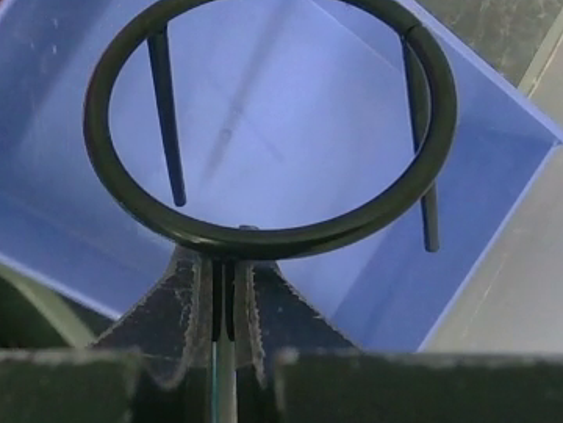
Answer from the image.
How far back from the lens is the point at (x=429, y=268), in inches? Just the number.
12.3
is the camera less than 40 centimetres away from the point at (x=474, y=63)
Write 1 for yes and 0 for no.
1
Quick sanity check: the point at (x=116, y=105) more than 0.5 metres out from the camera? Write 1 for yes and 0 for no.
0
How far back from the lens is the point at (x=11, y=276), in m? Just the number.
0.224
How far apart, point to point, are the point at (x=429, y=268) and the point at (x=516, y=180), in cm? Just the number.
5.9
